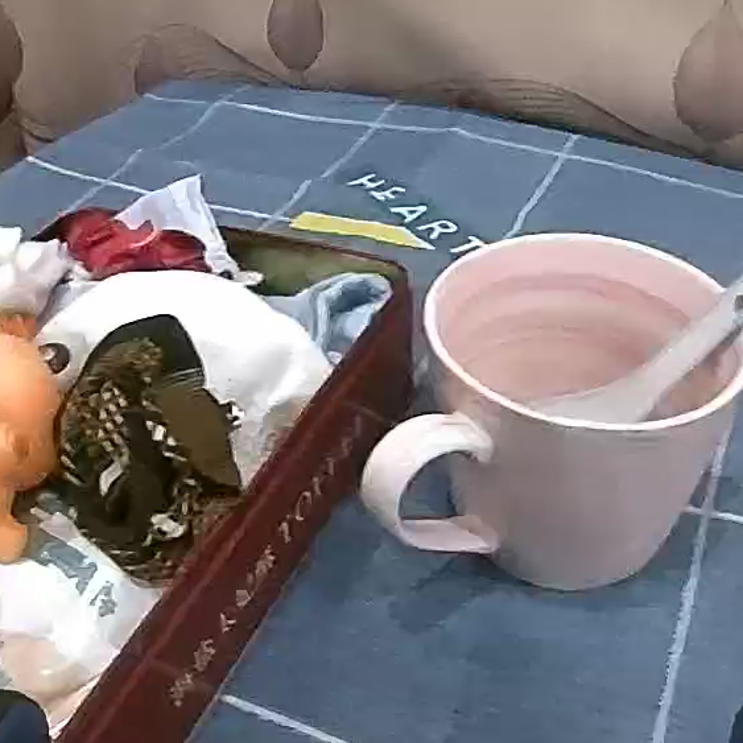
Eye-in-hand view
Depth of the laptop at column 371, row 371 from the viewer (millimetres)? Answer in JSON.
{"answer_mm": null}
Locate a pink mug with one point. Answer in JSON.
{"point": [578, 462]}
